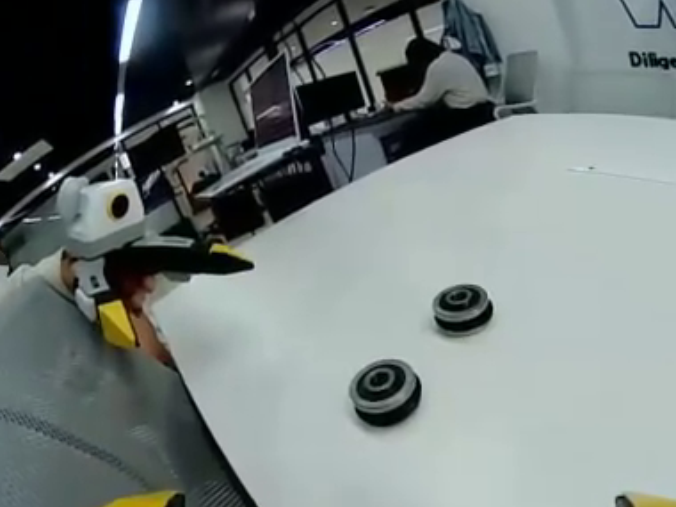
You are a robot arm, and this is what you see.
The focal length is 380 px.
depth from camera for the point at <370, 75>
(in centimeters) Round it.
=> Approximately 417 centimeters.
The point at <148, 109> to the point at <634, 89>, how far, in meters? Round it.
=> Approximately 5.96 meters.
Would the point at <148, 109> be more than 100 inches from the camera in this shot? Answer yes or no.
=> Yes.
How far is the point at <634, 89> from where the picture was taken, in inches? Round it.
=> Approximately 34 inches.
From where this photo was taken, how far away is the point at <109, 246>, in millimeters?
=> Approximately 310 millimeters.
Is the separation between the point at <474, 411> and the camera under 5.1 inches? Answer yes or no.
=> No.
